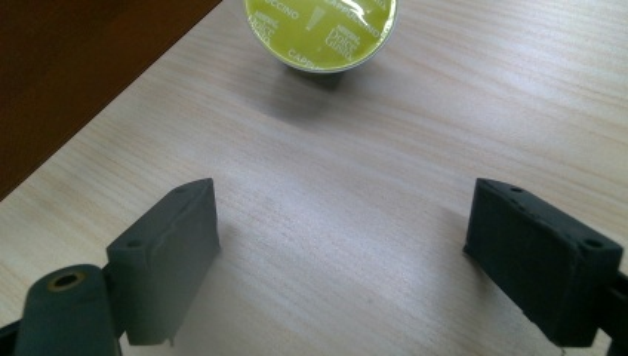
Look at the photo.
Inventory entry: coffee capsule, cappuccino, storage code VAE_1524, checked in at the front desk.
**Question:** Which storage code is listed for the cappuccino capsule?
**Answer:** The storage code listed is VAE_1524.

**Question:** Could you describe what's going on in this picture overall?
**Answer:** Two dark gripper fingers are spread apart above a pale wood-grain surface. A round capsule with a yellow-green printed lid sits near the top edge, partly cut off. A darker brown wooden area fills the upper left corner.

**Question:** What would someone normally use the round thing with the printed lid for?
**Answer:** It is a coffee capsule, normally put in a coffee machine to brew a drink.

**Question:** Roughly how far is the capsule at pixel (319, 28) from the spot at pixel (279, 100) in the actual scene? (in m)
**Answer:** 0.034 m

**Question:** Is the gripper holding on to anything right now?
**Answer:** No, it's empty.

